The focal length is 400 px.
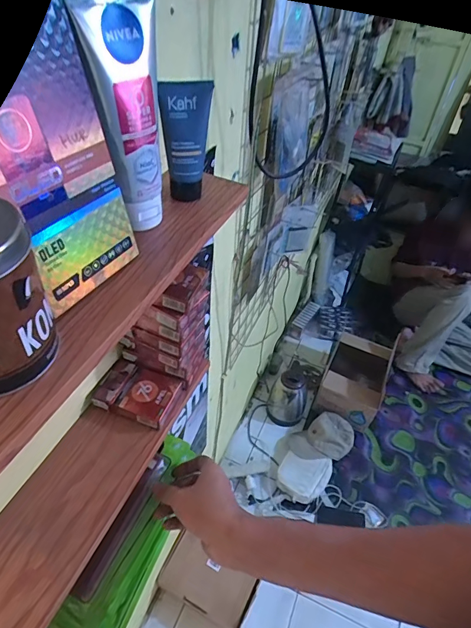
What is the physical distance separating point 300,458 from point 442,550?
1168mm

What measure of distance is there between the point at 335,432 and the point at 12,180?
145.3cm

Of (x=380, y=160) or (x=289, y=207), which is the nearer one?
(x=289, y=207)

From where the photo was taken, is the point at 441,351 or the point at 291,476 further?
the point at 441,351

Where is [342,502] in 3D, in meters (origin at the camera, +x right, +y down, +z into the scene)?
(0.374, 0.658, 1.411)

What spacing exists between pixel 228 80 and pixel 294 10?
0.524 feet

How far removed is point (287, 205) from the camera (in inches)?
39.78

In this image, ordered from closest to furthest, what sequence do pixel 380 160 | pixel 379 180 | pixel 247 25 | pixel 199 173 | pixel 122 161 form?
pixel 122 161 → pixel 199 173 → pixel 247 25 → pixel 380 160 → pixel 379 180

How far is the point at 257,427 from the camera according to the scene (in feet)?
5.23

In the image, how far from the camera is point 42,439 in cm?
43.8

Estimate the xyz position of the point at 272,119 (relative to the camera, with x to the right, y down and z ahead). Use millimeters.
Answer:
(61, -319, 664)

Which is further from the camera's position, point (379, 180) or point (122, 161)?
point (379, 180)

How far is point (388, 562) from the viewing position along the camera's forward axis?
349 millimetres

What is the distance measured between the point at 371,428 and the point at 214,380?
906 millimetres

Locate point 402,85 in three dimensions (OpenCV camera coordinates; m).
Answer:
(0.659, -0.901, 1.594)

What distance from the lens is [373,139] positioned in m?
1.65

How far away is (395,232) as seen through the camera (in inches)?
79.65

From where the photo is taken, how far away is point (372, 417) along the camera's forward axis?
1580 millimetres

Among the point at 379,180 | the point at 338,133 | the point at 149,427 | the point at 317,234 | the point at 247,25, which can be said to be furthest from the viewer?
the point at 317,234

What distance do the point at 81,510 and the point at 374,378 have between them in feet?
4.80

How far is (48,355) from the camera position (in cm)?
25.9

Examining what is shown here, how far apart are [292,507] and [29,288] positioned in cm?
136.8

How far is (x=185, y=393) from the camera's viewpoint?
507 millimetres
